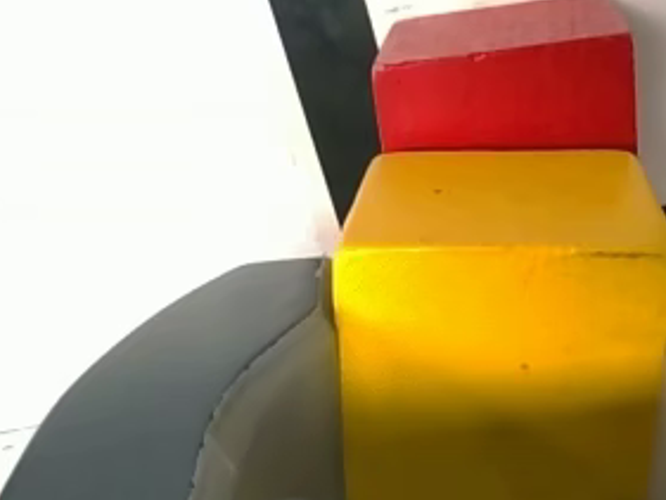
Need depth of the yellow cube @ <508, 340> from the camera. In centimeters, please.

It's about 10.4 centimeters away.

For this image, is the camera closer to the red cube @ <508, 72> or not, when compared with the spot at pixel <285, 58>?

Yep

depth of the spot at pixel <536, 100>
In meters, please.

About 0.147 meters.

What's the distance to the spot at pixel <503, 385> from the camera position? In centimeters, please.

Roughly 10.6 centimeters from the viewpoint.

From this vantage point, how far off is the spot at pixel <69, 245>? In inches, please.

8.4 inches, roughly.

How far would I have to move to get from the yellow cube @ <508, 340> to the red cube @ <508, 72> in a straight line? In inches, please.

They're about 2.2 inches apart.

